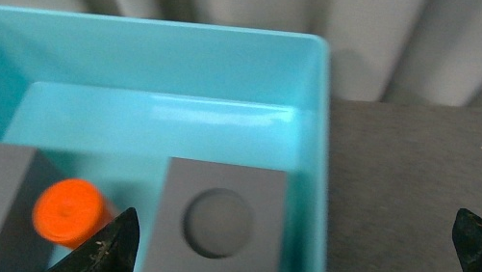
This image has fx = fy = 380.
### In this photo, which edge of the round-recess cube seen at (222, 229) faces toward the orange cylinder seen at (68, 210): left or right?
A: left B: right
A: left

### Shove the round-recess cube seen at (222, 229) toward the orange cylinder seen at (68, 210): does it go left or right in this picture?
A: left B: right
A: left

